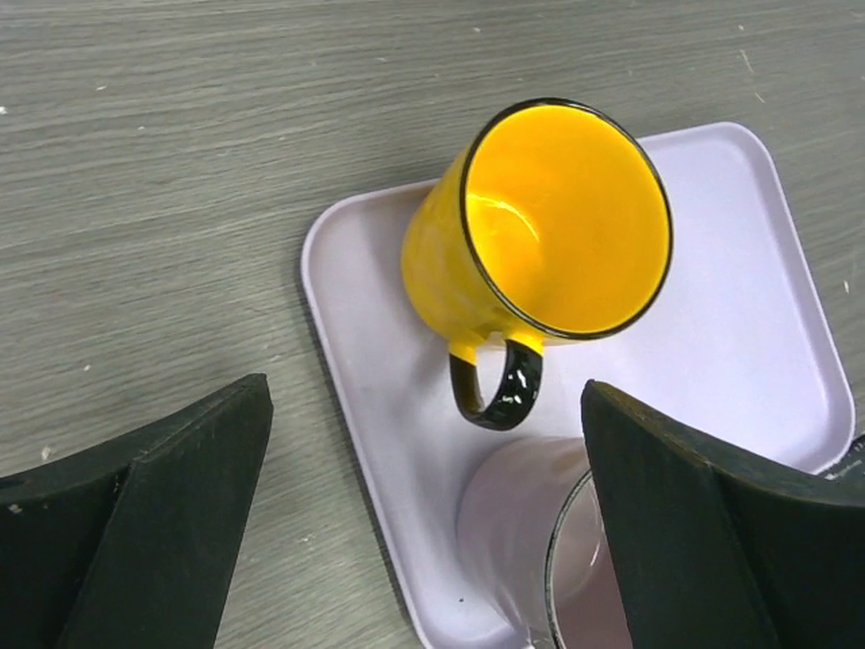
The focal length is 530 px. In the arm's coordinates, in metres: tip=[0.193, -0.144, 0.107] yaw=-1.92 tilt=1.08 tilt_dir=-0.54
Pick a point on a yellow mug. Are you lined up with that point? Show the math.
Yellow mug: pixel (538, 244)
Where the gripper would land if lowered vertically: (353, 397)
Error right in the image ≈ 0.088 m
Error up in the image ≈ 0.078 m
Image right, in the arm's axes = (cos(yaw), sin(yaw)) = (cos(-1.92), sin(-1.92)) = (-0.342, -0.940)
Image up, in the arm's axes = (-sin(yaw), cos(yaw)) = (0.940, -0.342)
Move = error right × image right + error up × image up = 0.088 × (-0.342, -0.940) + 0.078 × (0.940, -0.342) = (0.043, -0.109) m
New position = tip + move = (0.193, -0.144) + (0.043, -0.109) = (0.236, -0.253) m
Length of the move = √(0.043² + (-0.109)²) = 0.117 m
Lined up (within 0.02 m)? 0.117 ≥ 0.02, so no
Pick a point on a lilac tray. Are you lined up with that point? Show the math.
Lilac tray: pixel (731, 352)
Where the gripper would land if lowered vertically: (353, 397)
Error right in the image ≈ 0.229 m
Error up in the image ≈ 0.032 m
Image right, in the arm's axes = (cos(yaw), sin(yaw)) = (cos(-1.92), sin(-1.92)) = (-0.342, -0.940)
Image up, in the arm's axes = (-sin(yaw), cos(yaw)) = (0.940, -0.342)
Move = error right × image right + error up × image up = 0.229 × (-0.342, -0.940) + 0.032 × (0.940, -0.342) = (-0.048, -0.226) m
New position = tip + move = (0.193, -0.144) + (-0.048, -0.226) = (0.145, -0.370) m
Length of the move = √((-0.048)² + (-0.226)²) = 0.231 m
Lined up (within 0.02 m)? 0.231 ≥ 0.02, so no
